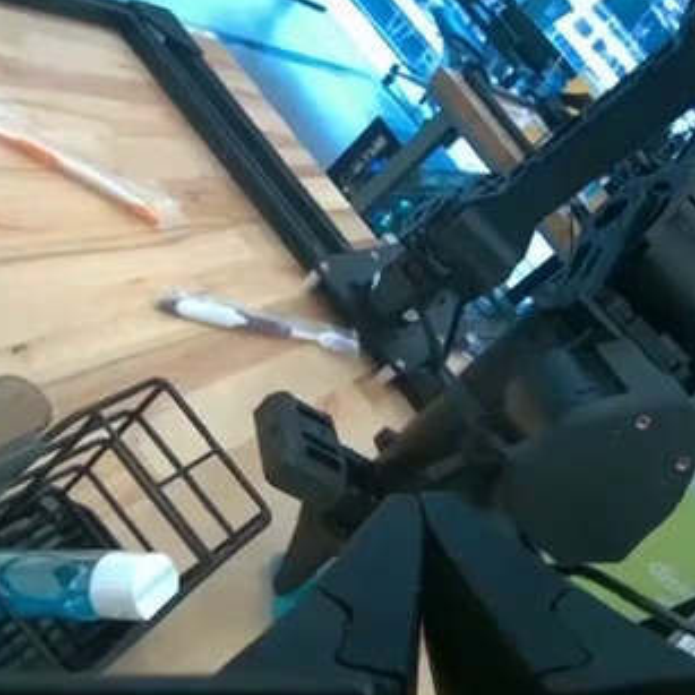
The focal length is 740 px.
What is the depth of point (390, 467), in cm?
35.6
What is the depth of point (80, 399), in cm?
39.7
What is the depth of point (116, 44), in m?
0.673
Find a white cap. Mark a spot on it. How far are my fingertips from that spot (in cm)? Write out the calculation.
Where the fingertips would meet: pixel (426, 520), depth ≈ 11.0 cm
White cap: pixel (134, 576), depth ≈ 24.3 cm
Forward = object depth - fingertip depth = 24.3 - 11.0 = 13.3 cm
Right of the fingertips ≈ -8.4 cm
Down from the fingertips ≈ 4.2 cm
Straight-line distance = sqrt(forward^2 + right^2 + down^2) = sqrt(13.3^2 + (-8.4)^2 + 4.2^2) = 16.3 cm
